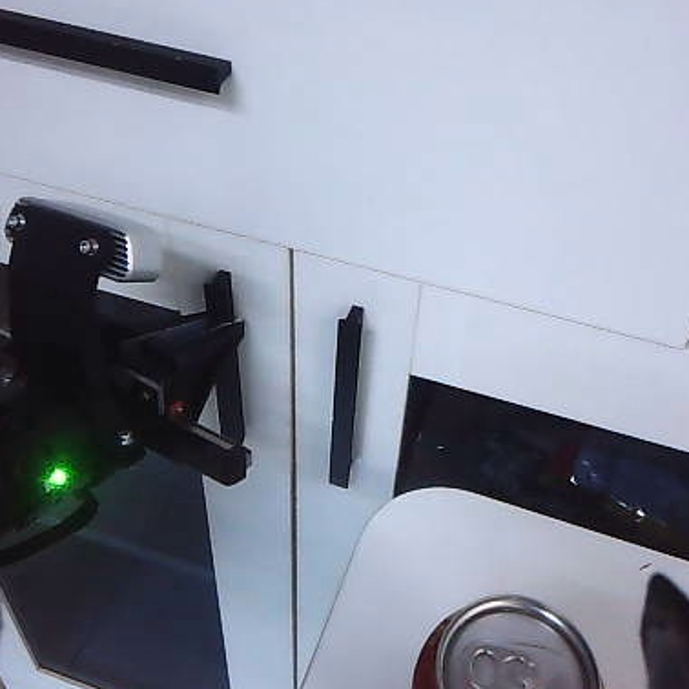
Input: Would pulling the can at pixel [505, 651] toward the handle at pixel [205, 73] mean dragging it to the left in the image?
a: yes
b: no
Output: a
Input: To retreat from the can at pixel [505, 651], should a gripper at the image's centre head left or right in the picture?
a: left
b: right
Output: a
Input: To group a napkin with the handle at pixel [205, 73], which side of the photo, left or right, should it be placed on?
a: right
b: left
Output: b
